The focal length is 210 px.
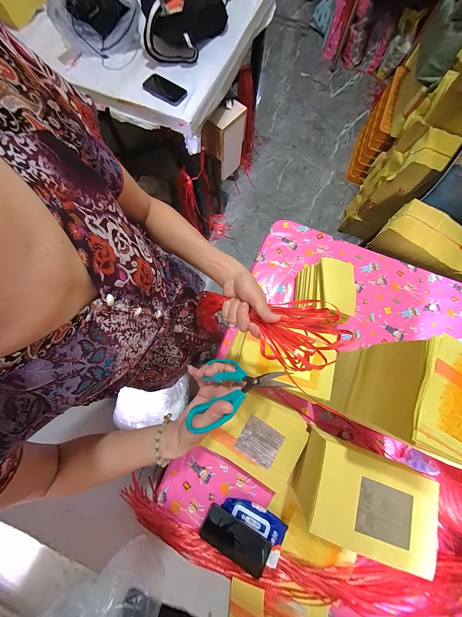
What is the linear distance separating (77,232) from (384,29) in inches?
107.80

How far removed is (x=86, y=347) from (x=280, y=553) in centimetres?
69.9

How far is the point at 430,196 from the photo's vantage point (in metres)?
0.959

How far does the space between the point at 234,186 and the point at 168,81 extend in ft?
2.842

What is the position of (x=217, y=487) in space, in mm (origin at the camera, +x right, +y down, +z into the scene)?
(-37, 474, 555)

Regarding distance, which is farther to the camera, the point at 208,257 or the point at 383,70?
the point at 383,70

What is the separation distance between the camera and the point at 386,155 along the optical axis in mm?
1295

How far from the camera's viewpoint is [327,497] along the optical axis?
41.0 cm

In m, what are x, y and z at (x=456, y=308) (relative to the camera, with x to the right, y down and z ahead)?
(0.725, 0.002, 0.669)

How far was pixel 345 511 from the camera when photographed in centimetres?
39.8

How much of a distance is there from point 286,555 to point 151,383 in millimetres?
546

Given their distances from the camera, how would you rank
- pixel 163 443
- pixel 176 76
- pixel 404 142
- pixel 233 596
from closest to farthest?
1. pixel 163 443
2. pixel 233 596
3. pixel 176 76
4. pixel 404 142

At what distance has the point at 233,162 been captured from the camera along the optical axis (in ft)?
4.062

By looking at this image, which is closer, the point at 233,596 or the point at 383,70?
the point at 233,596

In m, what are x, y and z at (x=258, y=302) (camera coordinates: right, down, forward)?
(0.042, -0.009, 0.319)

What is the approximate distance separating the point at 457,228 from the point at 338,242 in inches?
25.49

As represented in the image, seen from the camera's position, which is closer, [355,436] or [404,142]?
[355,436]

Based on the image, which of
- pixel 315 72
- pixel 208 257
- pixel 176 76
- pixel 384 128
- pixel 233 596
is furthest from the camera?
pixel 315 72

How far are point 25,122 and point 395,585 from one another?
1031 millimetres

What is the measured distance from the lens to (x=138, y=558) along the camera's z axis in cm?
40.5

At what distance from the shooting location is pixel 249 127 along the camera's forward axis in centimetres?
154.1

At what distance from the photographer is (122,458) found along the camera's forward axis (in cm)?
30.9

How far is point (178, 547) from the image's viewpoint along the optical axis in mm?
508
